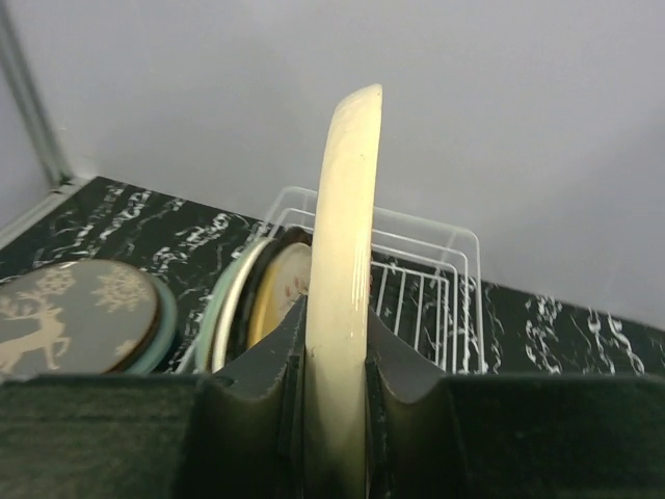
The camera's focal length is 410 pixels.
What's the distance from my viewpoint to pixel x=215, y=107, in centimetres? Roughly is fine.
62 cm
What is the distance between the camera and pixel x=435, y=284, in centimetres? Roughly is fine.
70 cm
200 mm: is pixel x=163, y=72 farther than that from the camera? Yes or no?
yes
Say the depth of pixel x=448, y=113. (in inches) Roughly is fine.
21 in
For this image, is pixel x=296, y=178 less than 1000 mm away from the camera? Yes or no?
yes
